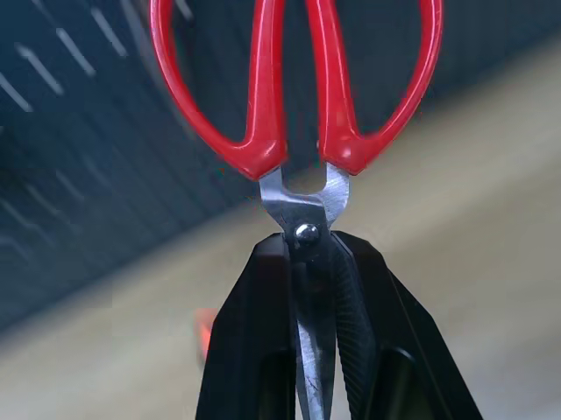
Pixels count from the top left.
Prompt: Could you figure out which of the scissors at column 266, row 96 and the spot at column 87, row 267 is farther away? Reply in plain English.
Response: Comparing how far the scissors at column 266, row 96 and the spot at column 87, row 267 are from the camera, the farther is the spot at column 87, row 267.

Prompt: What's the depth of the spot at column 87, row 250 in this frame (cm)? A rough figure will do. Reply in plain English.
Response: The range from the camera to the spot at column 87, row 250 is 31 cm.

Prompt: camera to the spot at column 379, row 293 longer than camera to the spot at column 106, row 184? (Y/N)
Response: N

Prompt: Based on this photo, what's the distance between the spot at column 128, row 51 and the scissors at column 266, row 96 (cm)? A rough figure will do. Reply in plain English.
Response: In the real scene, the spot at column 128, row 51 and the scissors at column 266, row 96 are separated by 17 cm, point to point.

